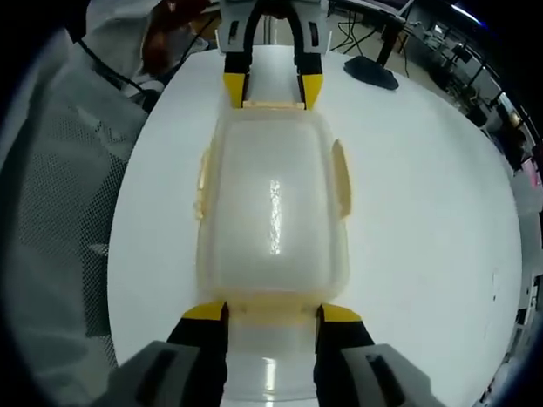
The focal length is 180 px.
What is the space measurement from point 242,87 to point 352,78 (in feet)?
0.649

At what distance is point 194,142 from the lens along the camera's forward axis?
0.167m

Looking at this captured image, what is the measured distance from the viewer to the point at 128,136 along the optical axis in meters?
0.175

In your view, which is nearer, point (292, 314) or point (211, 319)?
point (211, 319)

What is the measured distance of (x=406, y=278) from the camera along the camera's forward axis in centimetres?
12.7

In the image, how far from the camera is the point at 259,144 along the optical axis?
0.164 metres

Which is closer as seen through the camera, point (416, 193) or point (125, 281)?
point (125, 281)

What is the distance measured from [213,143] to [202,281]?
0.123 m

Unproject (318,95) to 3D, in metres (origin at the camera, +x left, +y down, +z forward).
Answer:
(-0.059, -0.137, 0.198)

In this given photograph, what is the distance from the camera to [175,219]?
140 mm

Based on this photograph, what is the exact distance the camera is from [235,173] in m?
0.153

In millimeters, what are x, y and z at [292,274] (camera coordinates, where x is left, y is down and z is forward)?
(-15, 51, 127)

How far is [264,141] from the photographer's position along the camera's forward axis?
6.52 inches

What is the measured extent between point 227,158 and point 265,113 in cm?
6.4

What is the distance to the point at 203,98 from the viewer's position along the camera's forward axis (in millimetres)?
192

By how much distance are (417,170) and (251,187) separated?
0.197m

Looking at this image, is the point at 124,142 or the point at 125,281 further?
the point at 124,142

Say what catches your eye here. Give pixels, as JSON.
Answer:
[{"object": "mesh chair again", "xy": [50, 220]}, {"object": "white shirt", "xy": [132, 31]}]
